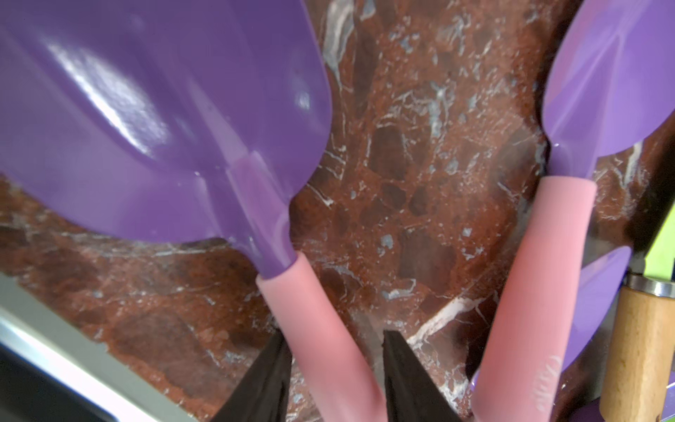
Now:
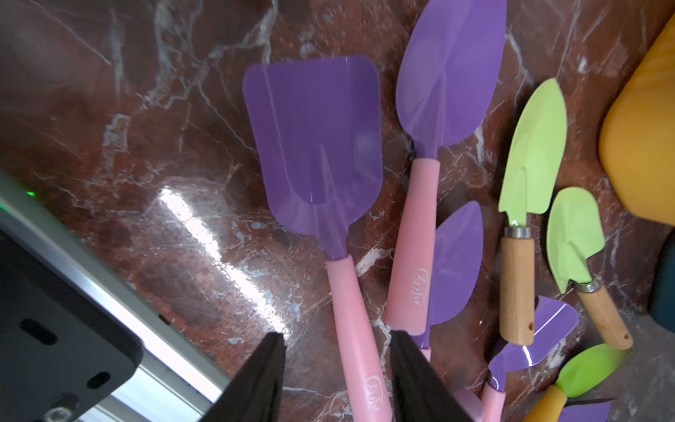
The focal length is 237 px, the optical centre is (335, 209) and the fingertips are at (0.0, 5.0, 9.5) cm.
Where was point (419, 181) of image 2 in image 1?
[556, 214]
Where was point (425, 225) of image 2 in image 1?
[564, 288]
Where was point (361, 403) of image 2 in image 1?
out of view
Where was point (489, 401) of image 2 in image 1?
out of view
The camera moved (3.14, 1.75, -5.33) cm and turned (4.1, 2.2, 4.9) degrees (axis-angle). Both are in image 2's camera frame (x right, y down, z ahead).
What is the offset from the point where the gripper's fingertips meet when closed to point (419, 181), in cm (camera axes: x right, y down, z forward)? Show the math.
Match in image 1: (556, 214)
Lens distortion: small
Without the rotation = (556, 214) rotated by (-4.1, -2.2, -4.9) degrees = (540, 213)
Shift in x = 540 − 419 = 121 px
Pixels from centre = 540 − 335 = 205 px
Depth = (focal length × move right − pixels from centre × move ahead) ÷ shift = (237 × 3.14 − 205 × (-5.33)) ÷ 121 = (744.18 − (-1092.65)) ÷ 121 = 1836.83 ÷ 121 = 15.2 cm
Right of the camera = (x − centre x) × depth ÷ focal length = (419 − 335) × 15.2 ÷ 237 = 5.4 cm
Down from the camera = (y − centre y) × depth ÷ focal length = (181 − 209) × 15.2 ÷ 237 = -1.8 cm
From the fingertips = (right, down, depth) − fingertips = (5.4, -1.8, 15.2) − (0.0, 5.0, 9.5) = (5.4, -6.8, 5.7) cm
If I closed now, would that point be between the fingertips? no
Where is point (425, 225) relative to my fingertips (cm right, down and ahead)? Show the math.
Match in image 1: (564, 288)
Lens distortion: small
Without the rotation = (564, 288) rotated by (-4.1, -2.2, -4.9) degrees = (558, 285)
Shift in x = 558 − 425 = 133 px
Pixels from centre = 558 − 335 = 223 px
Depth = (focal length × move right − pixels from centre × move ahead) ÷ shift = (237 × 3.14 − 223 × (-5.33)) ÷ 133 = (744.18 − (-1188.59)) ÷ 133 = 1932.77 ÷ 133 = 14.5 cm
Right of the camera = (x − centre x) × depth ÷ focal length = (425 − 335) × 14.5 ÷ 237 = 5.5 cm
Down from the camera = (y − centre y) × depth ÷ focal length = (225 − 209) × 14.5 ÷ 237 = 1.0 cm
From the fingertips = (right, down, depth) − fingertips = (5.5, 1.0, 14.5) − (0.0, 5.0, 9.5) = (5.5, -4.0, 5.0) cm
If I closed now, would that point be between the fingertips? no
